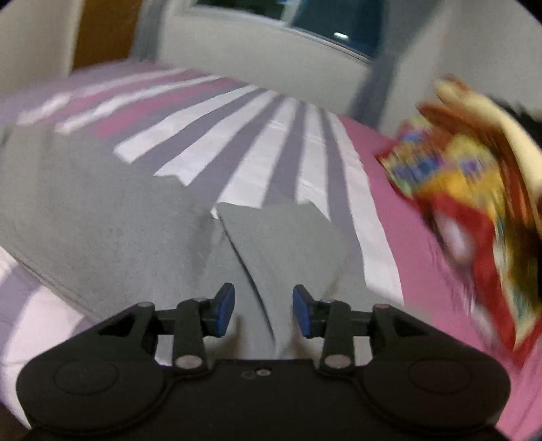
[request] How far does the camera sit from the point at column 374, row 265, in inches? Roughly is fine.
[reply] ~13 in
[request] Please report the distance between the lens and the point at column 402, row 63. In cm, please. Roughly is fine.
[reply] ~150 cm
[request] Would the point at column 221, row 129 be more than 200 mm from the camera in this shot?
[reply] Yep
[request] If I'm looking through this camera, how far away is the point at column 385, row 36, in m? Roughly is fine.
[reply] ~1.33 m
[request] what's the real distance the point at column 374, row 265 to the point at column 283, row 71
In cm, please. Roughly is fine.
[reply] ~192 cm
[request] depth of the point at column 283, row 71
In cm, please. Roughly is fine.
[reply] ~173 cm
